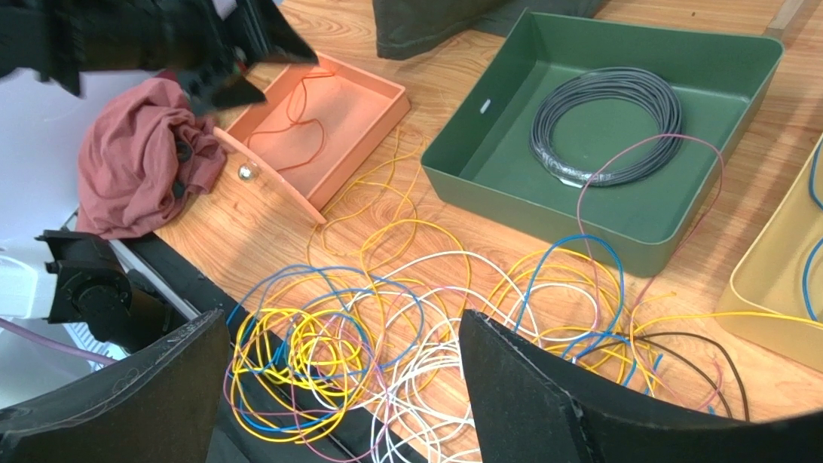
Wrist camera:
Operator: Estimate how much forward motion is left before the fingertips draw even with the grey coil. Answer in centimeters. Roughly is fine. Answer in JSON.
Robot: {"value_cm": 31}
Operator: In this picture, the grey coil is left of the gripper or right? Answer in JSON.
Robot: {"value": "right"}
Operator: How far does the TCP still need to travel forward to reach the level of the yellow plastic tray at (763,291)? Answer in centimeters. Roughly is fine. Answer in JSON.
Robot: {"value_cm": 11}
Operator: left or right to line up w/ the yellow plastic tray? Answer in JSON.
Robot: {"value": "right"}
